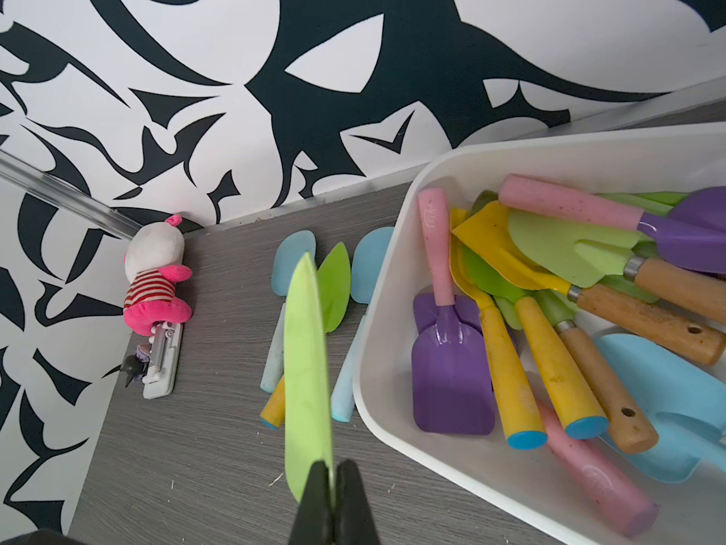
(1) Align with the purple-bladed shovel at column 455, row 406: left or right?
A: right
B: left
Solution: A
(2) Along the gripper's forward direction, how far do the fingertips have left to the purple-bladed shovel at column 455, row 406?
A: 6.6 inches
B: 1.5 inches
C: 2.5 inches
D: 4.0 inches
Solution: A
